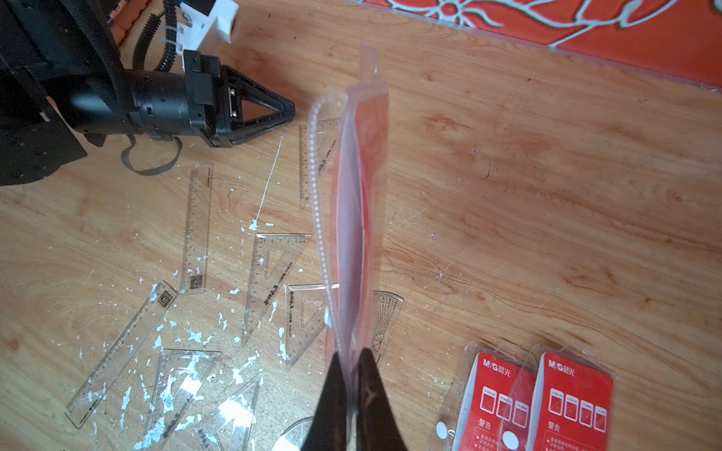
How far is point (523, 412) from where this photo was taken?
24.2 centimetres

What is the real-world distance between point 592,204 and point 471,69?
22.3cm

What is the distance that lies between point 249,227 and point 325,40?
0.289 meters

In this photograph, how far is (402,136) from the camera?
33.9 centimetres

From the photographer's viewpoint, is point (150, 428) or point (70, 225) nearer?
point (150, 428)

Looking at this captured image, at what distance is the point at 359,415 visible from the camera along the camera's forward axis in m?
0.069

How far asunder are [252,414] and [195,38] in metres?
0.369

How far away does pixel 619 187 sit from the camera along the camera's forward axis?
0.300m

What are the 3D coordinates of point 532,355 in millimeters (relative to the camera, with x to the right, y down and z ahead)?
(188, 133, 264)

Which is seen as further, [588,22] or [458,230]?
[588,22]

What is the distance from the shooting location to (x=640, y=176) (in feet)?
0.990

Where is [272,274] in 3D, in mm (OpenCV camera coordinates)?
(-98, 62, 306)

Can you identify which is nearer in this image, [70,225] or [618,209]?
[618,209]

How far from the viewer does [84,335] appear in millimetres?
304

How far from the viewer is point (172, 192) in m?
0.344

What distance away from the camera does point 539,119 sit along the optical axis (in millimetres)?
330

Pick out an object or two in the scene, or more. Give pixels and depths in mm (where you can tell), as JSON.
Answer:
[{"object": "table", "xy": [546, 188], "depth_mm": 307}, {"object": "ruler-set pouch", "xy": [361, 188]}]

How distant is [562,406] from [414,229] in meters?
0.206
